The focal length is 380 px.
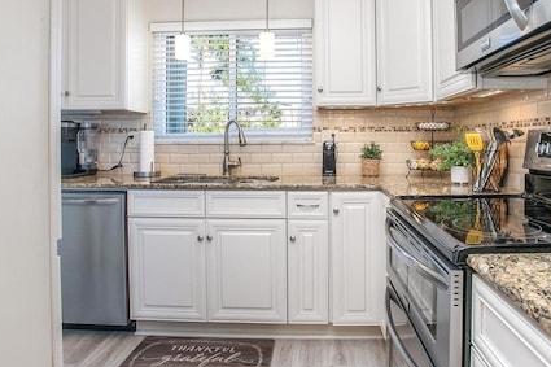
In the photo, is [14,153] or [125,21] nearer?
[14,153]

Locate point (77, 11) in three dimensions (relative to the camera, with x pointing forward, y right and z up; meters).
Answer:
(2.63, -1.32, 1.16)

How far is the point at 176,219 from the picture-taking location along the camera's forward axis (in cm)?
239

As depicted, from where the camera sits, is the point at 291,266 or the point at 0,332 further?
the point at 291,266

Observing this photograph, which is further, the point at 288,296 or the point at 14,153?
the point at 288,296

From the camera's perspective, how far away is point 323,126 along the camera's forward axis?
2.78 metres

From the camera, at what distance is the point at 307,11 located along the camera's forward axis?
277cm

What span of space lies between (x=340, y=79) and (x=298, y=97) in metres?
0.45

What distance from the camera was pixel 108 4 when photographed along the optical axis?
2.61 metres

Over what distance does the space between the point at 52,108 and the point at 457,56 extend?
1.50m

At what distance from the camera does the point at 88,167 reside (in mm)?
2911

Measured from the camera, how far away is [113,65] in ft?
8.72

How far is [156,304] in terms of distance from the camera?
2.45 m

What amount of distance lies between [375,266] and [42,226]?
5.92ft

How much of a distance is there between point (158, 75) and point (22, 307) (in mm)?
2469

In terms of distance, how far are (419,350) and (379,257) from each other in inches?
44.4

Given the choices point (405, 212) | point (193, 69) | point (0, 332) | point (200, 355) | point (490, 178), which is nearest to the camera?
point (0, 332)

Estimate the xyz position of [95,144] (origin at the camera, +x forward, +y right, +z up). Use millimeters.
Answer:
(3038, -1347, 306)

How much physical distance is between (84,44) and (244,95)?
1106 millimetres

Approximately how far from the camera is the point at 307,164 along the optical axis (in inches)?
111

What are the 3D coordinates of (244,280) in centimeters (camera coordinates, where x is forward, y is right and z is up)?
(237, -17, -57)

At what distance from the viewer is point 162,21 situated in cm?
293

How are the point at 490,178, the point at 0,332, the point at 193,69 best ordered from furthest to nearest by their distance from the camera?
the point at 193,69, the point at 490,178, the point at 0,332
